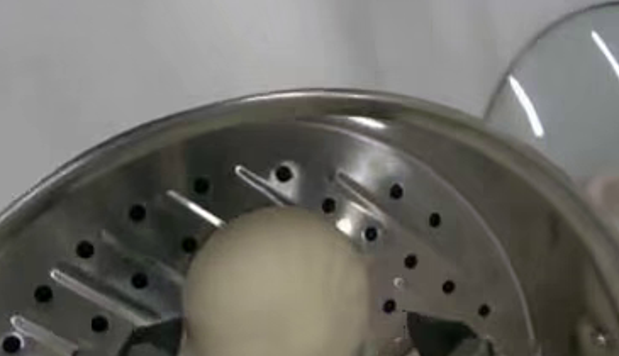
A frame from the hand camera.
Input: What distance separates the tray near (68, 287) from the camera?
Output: 209mm
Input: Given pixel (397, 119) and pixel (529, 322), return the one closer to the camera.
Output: pixel (397, 119)
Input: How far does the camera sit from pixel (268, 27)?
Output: 386mm
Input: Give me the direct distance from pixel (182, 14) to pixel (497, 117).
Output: 252mm
